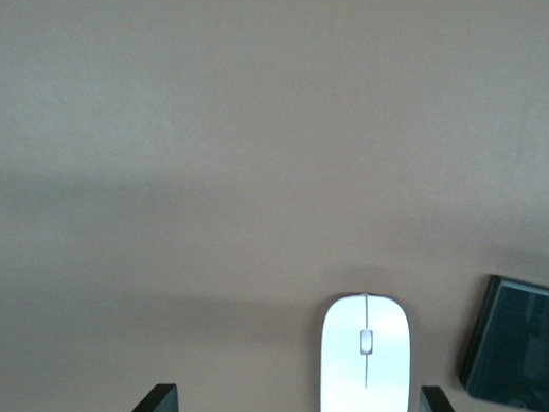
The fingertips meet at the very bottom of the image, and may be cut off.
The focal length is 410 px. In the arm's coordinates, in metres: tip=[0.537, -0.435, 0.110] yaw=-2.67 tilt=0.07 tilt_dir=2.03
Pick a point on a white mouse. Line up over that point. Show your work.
White mouse: at (365, 370)
Going straight down, the gripper lands at: (309, 318)
Gap right in the picture ≈ 0.036 m
Gap up in the picture ≈ -0.027 m
Picture right, in the arm's axes = (cos(yaw), sin(yaw)) = (cos(-2.67), sin(-2.67)) = (-0.891, -0.454)
Picture up, in the arm's axes = (-sin(yaw), cos(yaw)) = (0.454, -0.891)
Move = gap right · picture right + gap up · picture up = 0.036 · (-0.891, -0.454) + (-0.027) · (0.454, -0.891) = (-0.044, 0.008) m
New position = tip + move = (0.537, -0.435) + (-0.044, 0.008) = (0.493, -0.427) m
Distance to move = √((-0.044)² + 0.008²) = 0.045 m
Lined up before moving (within 0.02 m)? 0.045 ≥ 0.02, so no
